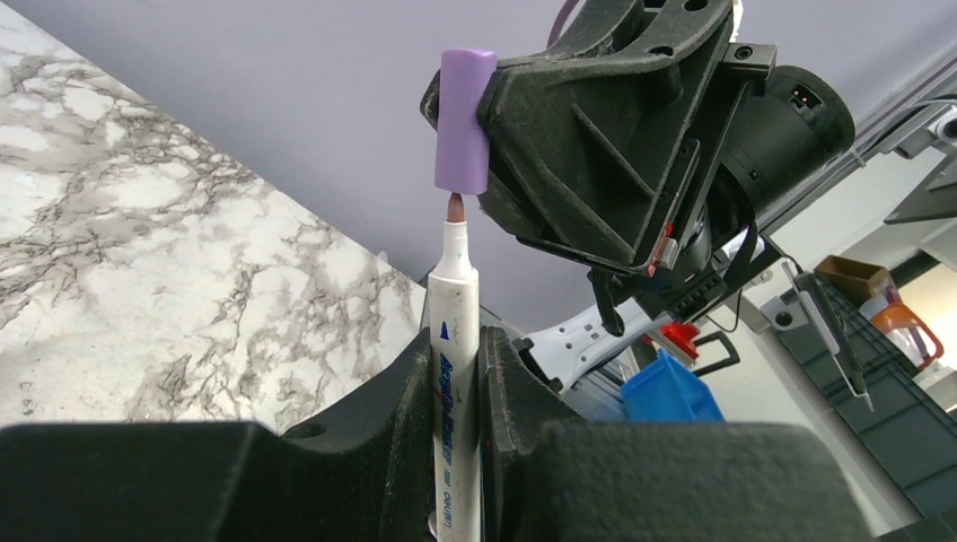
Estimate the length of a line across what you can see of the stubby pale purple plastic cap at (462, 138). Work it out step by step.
True size ~ 3.0 cm
Edges: (458, 192), (470, 49)
Size in the image = sqrt((470 - 458)**2 + (192 - 49)**2) = 144 px
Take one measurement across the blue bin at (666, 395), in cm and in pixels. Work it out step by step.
True size ~ 15.9 cm
Edges: (624, 385), (705, 385)
Size in the image = 705 - 624 = 81 px
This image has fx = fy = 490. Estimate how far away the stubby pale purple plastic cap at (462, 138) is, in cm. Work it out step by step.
Depth = focal length * true size / size in the image = 490 * 3.0 / 144 = 10.2 cm
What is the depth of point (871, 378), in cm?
196.1
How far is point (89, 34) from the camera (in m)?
0.564
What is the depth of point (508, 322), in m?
0.814
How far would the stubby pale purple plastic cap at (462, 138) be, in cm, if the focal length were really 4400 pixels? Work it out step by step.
Depth = focal length * true size / size in the image = 4400 * 3.0 / 144 = 91.7 cm
